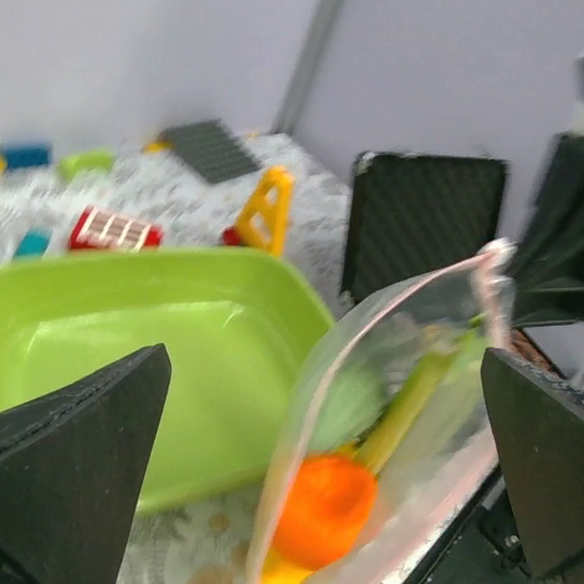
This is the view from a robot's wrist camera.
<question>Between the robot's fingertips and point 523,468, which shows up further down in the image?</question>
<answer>point 523,468</answer>
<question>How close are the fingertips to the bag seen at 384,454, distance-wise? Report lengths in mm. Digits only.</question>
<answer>185</answer>
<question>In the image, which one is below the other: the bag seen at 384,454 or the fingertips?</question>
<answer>the bag seen at 384,454</answer>
